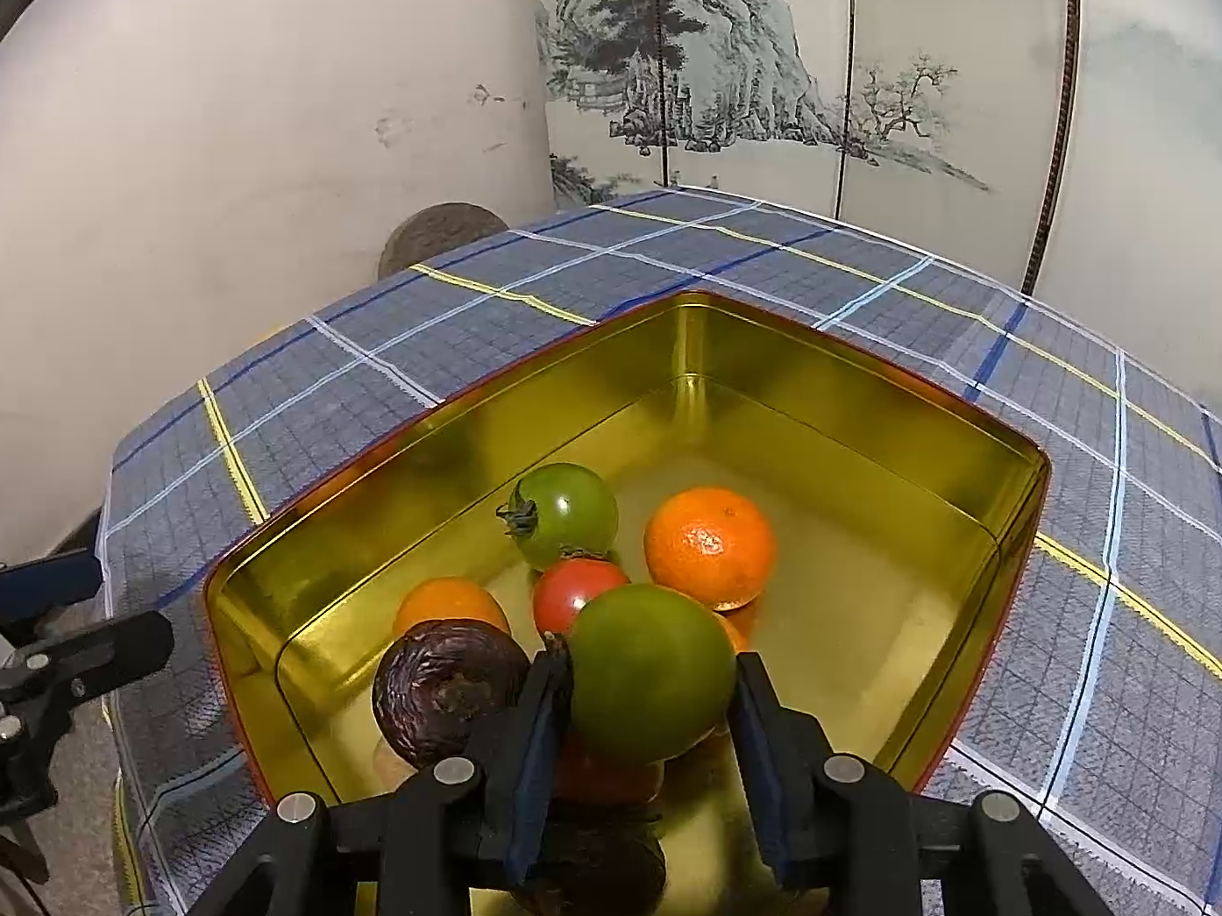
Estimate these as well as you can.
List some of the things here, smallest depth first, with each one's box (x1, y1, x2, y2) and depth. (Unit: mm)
- green tomato: [567, 584, 735, 764]; 98 mm
- red tomato: [553, 729, 664, 807]; 109 mm
- dark purple round fruit: [372, 619, 529, 770]; 110 mm
- orange tangerine: [393, 577, 509, 637]; 144 mm
- red tomato: [532, 557, 629, 635]; 148 mm
- orange tangerine: [643, 486, 777, 612]; 154 mm
- green tomato: [497, 463, 618, 571]; 163 mm
- brown round stool: [378, 202, 508, 280]; 1312 mm

